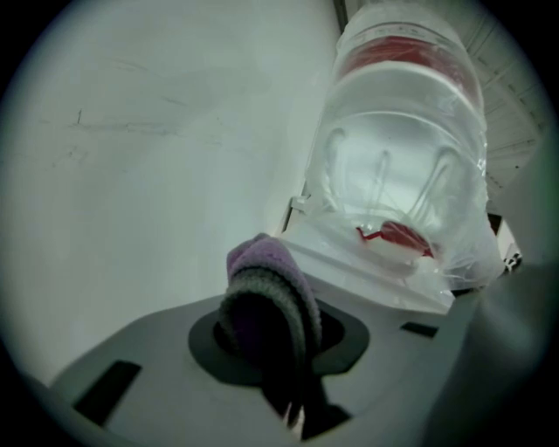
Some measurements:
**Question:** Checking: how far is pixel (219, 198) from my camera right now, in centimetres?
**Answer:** 35.9

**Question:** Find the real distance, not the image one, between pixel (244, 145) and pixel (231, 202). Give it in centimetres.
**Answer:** 18.4

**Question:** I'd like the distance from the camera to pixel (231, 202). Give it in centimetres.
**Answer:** 41.1

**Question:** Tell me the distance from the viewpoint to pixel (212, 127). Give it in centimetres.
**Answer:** 24.9

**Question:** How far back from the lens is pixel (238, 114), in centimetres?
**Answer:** 28.8

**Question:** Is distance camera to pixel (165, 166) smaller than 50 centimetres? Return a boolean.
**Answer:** True

